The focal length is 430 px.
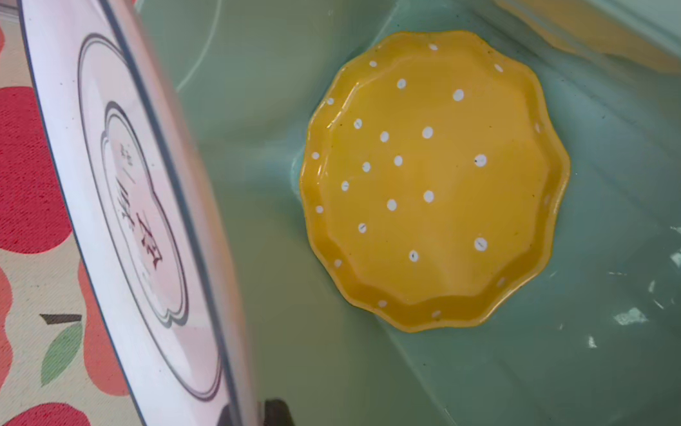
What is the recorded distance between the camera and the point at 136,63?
6.1 cm

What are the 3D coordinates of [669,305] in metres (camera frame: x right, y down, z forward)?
(0.161, 0.042, 0.262)

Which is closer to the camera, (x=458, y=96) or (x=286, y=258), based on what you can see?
(x=458, y=96)

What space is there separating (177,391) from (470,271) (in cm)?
21.0

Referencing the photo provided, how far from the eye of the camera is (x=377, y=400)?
30.3 centimetres

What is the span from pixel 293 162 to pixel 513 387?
0.229 metres

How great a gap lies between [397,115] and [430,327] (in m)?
0.141

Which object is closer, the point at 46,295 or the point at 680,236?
the point at 680,236

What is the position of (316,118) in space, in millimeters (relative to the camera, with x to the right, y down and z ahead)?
(-23, -76, 369)

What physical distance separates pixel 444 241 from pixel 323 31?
167 mm

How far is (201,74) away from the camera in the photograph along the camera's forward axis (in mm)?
286

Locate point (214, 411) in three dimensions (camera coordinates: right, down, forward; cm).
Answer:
(-4.0, 5.8, 13.4)

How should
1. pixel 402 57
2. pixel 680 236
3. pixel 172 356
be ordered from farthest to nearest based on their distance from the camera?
pixel 402 57 → pixel 680 236 → pixel 172 356

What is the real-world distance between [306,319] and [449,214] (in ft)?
0.393

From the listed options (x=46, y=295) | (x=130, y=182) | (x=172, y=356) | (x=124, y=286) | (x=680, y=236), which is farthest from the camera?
(x=46, y=295)

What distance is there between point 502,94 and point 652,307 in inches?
5.16

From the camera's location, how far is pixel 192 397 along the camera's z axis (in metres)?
0.144

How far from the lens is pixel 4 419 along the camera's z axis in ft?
1.300

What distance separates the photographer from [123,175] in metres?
0.129

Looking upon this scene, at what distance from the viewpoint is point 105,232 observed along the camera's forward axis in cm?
16.7

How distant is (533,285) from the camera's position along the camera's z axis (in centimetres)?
29.9

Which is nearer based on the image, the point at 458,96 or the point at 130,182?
the point at 130,182

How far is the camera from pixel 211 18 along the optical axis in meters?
0.263
